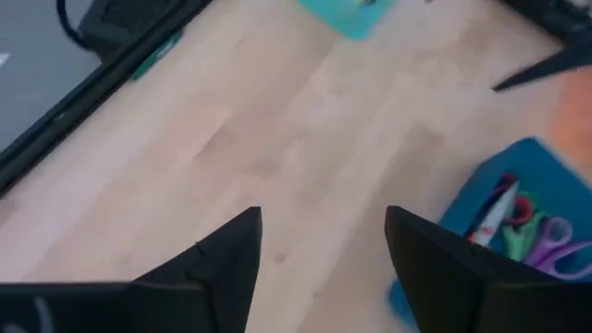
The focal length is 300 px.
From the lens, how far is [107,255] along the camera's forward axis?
28.4 cm

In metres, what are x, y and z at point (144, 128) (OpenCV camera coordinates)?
(-0.168, -0.045, 0.326)

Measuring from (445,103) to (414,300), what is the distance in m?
0.394

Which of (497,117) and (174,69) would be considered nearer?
(174,69)

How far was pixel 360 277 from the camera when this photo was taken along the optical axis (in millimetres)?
327

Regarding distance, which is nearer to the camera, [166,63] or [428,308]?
[428,308]

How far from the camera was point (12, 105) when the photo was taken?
1.002ft

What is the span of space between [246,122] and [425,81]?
25.9 centimetres

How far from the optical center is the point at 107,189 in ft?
0.985

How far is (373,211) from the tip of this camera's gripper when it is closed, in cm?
25.6

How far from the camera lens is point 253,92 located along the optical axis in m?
0.365

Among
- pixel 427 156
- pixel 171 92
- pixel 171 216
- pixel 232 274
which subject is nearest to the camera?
pixel 232 274

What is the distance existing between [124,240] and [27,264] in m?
0.081

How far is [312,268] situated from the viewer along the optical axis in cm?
31.9

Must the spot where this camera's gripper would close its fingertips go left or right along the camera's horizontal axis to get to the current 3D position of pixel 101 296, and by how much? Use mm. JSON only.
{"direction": "left", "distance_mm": 33}

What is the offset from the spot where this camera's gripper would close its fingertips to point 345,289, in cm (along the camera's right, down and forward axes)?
(4.0, 11.0, 21.1)

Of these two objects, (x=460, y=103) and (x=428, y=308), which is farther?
(x=460, y=103)

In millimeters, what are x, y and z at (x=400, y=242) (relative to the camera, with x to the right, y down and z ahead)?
(32, 23, 94)

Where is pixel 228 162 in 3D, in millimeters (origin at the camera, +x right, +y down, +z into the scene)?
(-78, -8, 334)

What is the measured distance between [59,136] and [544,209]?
1.843ft

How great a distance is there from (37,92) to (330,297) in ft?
1.249

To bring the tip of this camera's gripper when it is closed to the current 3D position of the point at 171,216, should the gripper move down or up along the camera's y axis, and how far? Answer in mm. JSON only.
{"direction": "down", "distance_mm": 30}

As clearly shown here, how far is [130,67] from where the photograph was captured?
0.331 metres

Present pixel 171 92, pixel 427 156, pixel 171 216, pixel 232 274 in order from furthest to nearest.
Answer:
pixel 427 156
pixel 171 92
pixel 171 216
pixel 232 274

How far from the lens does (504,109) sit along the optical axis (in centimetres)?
43.3

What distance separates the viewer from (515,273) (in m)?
0.060

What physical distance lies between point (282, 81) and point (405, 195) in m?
0.208
